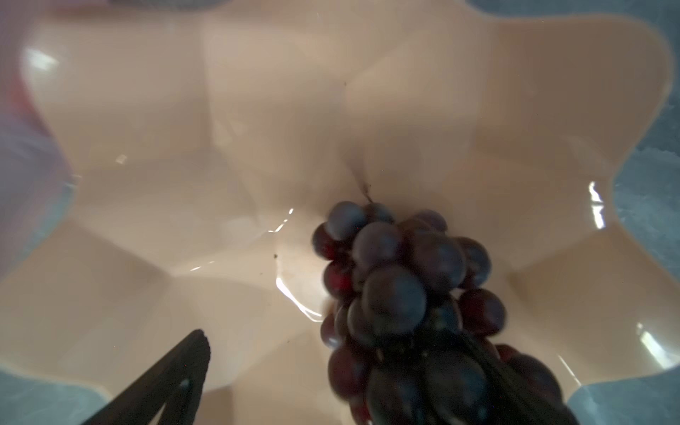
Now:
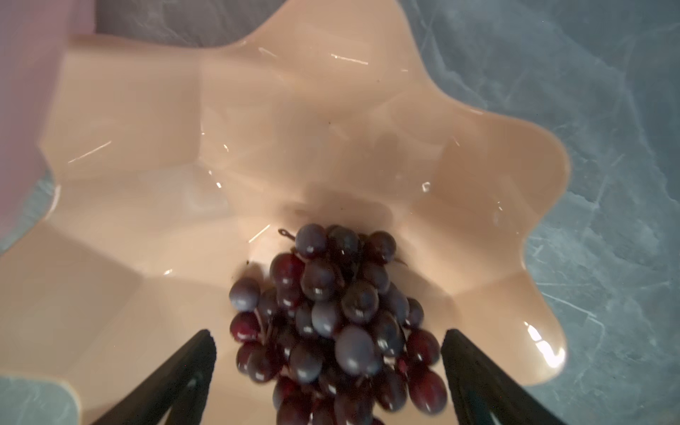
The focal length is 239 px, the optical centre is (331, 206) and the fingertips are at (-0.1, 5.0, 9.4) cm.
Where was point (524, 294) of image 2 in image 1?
[617, 255]
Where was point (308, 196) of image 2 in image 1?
[331, 176]
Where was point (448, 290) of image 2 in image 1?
[512, 264]
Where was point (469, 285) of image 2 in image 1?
[539, 255]
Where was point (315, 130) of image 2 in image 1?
[330, 96]
